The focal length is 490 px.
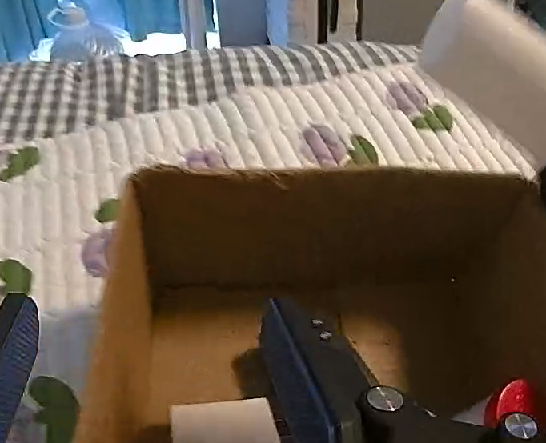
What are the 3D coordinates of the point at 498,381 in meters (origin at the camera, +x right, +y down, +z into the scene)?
(0.136, 0.093, 0.257)

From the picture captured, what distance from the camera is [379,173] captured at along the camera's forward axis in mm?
236

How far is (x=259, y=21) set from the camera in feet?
6.692

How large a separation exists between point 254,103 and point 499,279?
256 mm

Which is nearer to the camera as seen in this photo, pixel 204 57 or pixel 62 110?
pixel 62 110

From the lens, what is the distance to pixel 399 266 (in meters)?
0.306

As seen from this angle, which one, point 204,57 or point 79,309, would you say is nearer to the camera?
point 79,309

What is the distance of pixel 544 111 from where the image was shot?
4.63 inches

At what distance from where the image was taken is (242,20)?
2.030m

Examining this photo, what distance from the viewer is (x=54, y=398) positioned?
0.247m

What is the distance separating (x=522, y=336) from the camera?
0.242 metres

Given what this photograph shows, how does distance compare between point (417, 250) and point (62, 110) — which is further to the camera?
point (62, 110)

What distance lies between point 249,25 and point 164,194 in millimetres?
2009

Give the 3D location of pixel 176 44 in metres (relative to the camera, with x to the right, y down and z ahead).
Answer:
(-0.409, -0.787, 2.061)

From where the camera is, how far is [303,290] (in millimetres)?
310

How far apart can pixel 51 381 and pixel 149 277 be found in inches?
3.34

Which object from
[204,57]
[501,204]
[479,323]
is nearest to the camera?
[501,204]

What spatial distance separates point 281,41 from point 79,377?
67.94 inches

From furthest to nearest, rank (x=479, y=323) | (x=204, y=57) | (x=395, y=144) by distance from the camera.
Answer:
(x=204, y=57) > (x=395, y=144) > (x=479, y=323)

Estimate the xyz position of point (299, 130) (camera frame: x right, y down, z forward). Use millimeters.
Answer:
(23, -75, 409)

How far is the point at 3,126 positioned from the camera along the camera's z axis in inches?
15.57

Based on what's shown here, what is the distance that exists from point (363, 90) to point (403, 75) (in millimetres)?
53

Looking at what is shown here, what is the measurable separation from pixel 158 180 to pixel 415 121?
0.282m
